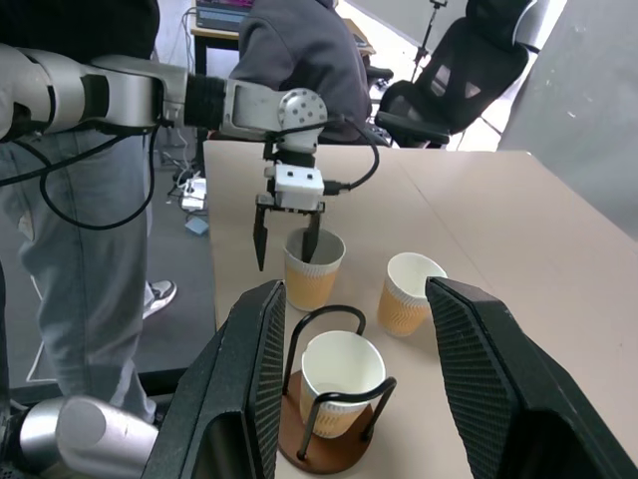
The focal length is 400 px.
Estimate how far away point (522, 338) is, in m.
0.07
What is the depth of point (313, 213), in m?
0.41
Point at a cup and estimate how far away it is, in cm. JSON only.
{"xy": [404, 306], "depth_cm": 43.5}
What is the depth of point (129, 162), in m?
0.62
